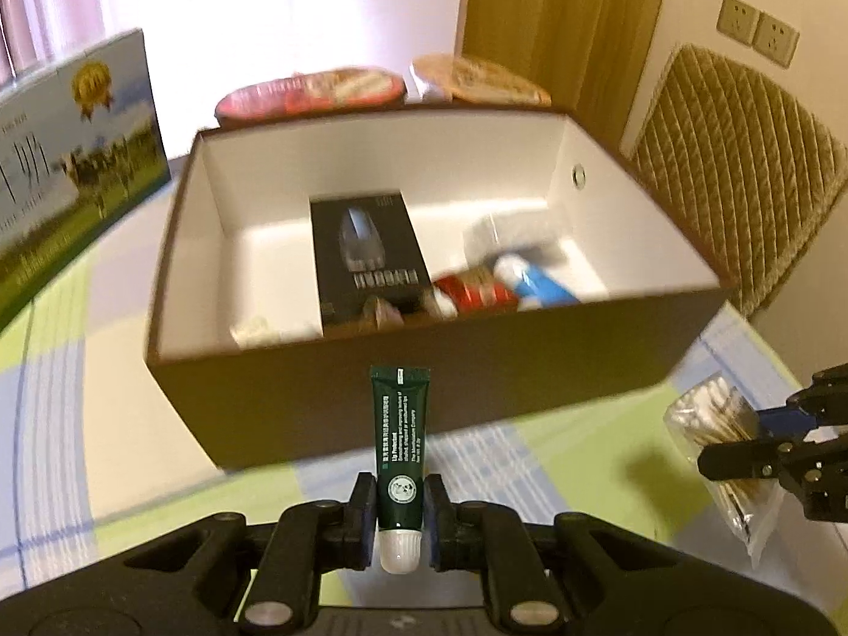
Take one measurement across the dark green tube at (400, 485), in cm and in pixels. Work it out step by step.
Actual size: about 6.9 cm
Edge pixels: (400, 367), (400, 574)
Apparent size = 574 - 367 = 207 px
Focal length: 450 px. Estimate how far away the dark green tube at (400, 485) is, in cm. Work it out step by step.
Distance from the camera = focal length * actual size / apparent size = 450 * 6.9 / 207 = 15.0 cm
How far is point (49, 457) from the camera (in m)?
0.260
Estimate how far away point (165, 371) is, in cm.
17.8
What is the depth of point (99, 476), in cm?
25.9
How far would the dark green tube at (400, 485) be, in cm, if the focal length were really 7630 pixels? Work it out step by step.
Distance from the camera = focal length * actual size / apparent size = 7630 * 6.9 / 207 = 254.3 cm
